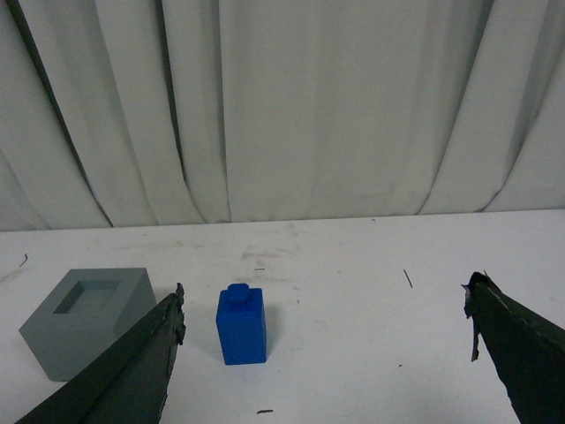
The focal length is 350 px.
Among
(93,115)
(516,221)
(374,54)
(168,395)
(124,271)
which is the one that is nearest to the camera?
(168,395)

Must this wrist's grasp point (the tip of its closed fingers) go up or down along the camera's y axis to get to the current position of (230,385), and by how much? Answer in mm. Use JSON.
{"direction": "down", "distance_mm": 150}

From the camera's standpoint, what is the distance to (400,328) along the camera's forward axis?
16.34 inches

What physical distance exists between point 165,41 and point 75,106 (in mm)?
161

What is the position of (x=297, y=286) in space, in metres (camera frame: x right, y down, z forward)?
(0.021, 0.097, 0.484)

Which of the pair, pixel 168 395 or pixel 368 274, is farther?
pixel 368 274

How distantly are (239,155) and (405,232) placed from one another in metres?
0.301

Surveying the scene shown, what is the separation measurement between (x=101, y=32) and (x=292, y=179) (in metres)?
0.328

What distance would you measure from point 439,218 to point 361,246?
172 mm

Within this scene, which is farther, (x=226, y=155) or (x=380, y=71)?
(x=226, y=155)

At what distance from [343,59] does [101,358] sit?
18.51 inches

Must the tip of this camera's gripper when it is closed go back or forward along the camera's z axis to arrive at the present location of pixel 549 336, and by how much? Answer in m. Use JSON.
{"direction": "back", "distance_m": 0.026}

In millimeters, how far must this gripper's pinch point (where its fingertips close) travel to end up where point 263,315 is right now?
275

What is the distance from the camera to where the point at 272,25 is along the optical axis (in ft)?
1.424

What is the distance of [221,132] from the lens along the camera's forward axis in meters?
0.513

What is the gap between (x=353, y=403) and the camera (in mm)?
337

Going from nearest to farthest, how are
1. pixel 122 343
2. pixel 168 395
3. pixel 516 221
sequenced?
1. pixel 122 343
2. pixel 168 395
3. pixel 516 221

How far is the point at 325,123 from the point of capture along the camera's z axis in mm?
512

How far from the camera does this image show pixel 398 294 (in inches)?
18.26

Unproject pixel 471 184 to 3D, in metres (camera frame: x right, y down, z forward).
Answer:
(0.317, -0.054, 0.587)

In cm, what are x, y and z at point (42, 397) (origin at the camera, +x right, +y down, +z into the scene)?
(-24.3, 18.4, 35.2)

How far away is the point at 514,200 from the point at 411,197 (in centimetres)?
18.9

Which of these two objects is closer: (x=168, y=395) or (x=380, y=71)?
(x=168, y=395)

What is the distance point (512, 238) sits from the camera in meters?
0.564

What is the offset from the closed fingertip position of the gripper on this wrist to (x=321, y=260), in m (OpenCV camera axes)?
(0.051, 0.044, 0.432)

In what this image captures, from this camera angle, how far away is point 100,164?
54.3cm

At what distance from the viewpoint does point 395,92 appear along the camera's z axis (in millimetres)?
489
